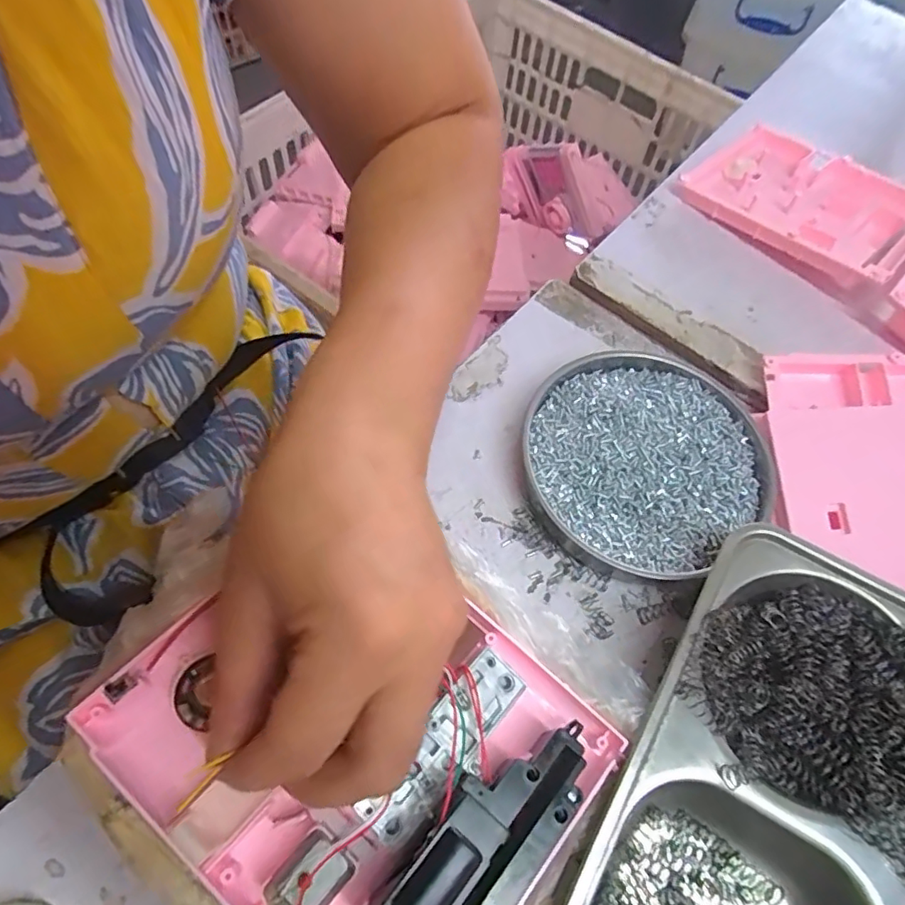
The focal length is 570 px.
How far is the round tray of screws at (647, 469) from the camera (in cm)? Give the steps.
Endpoints: (522, 467), (773, 467)
Actual size: about 13.8 cm
Apparent size = 773 - 522 = 251 px
Distance = focal length * actual size / apparent size = 570 * 13.8 / 251 = 31.3 cm
